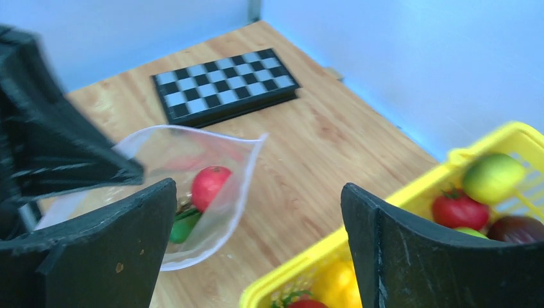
> Can you tell me which is farther away, the point at (36, 176) or the point at (94, 257)?
the point at (36, 176)
> depth from camera for the point at (524, 138)
[inches] A rough figure will do.
14 in
> How far back from the lens is the point at (111, 212)? [inches] A rough figure will do.
4 in
> Any idea how far the point at (111, 212) is from the point at (262, 85)? [inches] A rough figure will do.
23 in
> How far from the camera would you say the point at (90, 229) is? [inches] A rough figure will do.
3 in
